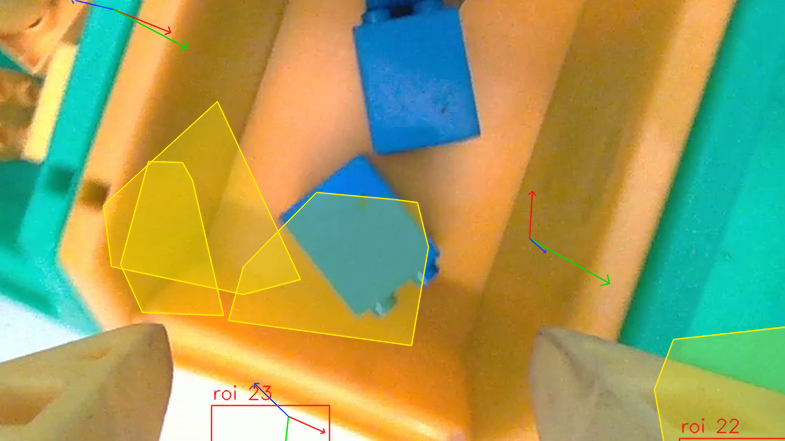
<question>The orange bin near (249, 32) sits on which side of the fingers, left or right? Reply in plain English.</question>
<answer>With respect to the fingers, the orange bin near (249, 32) is located on the left.</answer>
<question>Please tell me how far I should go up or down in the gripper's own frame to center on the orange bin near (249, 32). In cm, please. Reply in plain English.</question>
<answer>To line the gripper up with the orange bin near (249, 32) in its own frame, it must move 3.1 cm up.</answer>
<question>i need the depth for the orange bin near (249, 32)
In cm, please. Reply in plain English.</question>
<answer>Judging by eye, the orange bin near (249, 32) is 16.7 cm from the camera.</answer>
